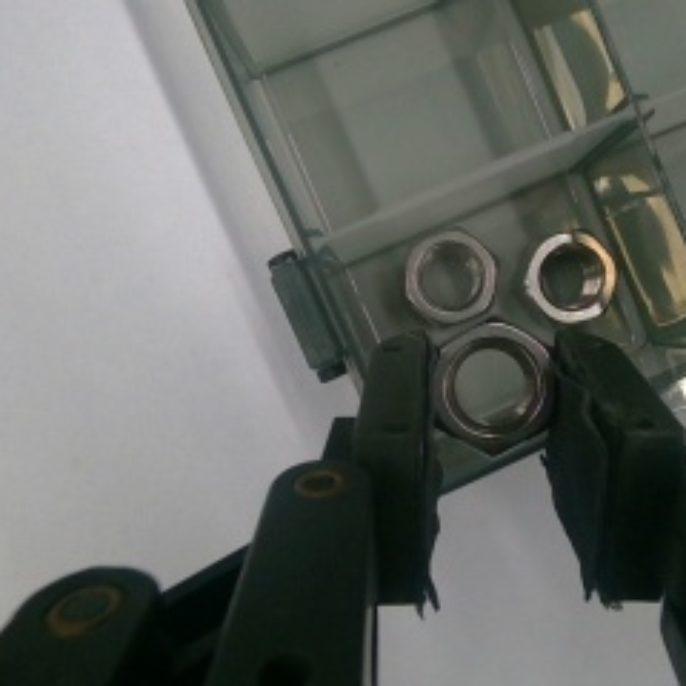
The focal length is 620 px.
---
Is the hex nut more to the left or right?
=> right
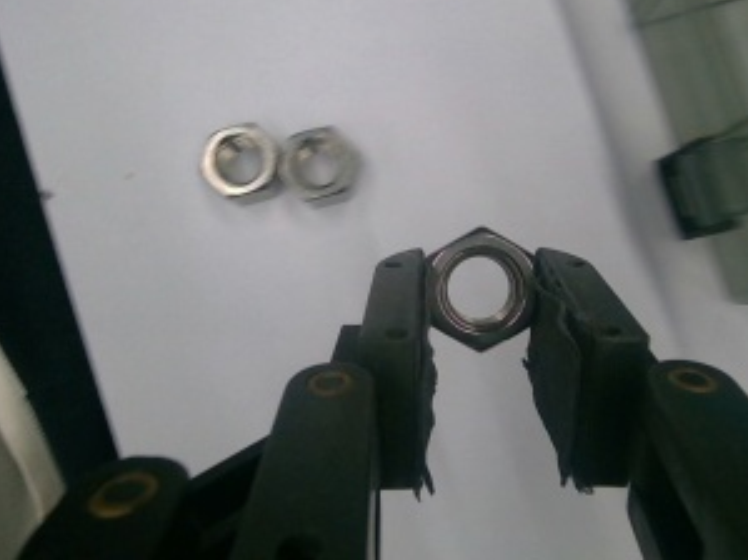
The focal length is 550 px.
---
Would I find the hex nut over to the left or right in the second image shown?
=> left
